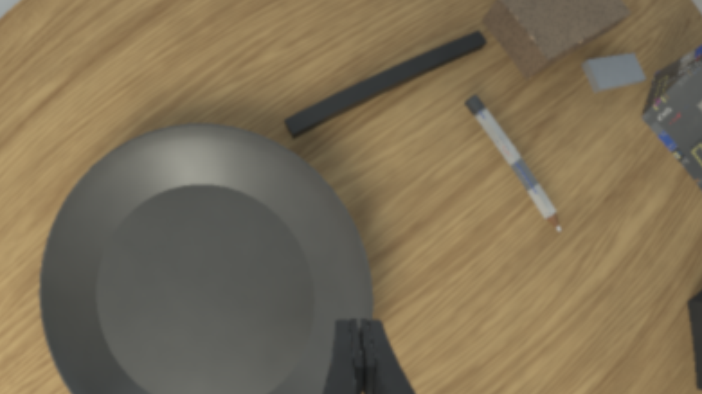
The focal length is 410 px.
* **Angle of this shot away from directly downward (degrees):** 12
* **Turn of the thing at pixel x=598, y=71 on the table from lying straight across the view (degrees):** 19
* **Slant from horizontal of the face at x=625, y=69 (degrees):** 0
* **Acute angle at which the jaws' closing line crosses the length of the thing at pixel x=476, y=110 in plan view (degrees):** 54
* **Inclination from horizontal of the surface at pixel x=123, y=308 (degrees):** 0
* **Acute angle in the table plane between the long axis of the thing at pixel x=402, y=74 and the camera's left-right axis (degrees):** 30
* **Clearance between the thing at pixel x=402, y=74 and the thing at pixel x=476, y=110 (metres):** 0.03
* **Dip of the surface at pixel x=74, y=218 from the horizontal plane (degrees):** 40
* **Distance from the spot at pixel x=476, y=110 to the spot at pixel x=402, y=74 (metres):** 0.05
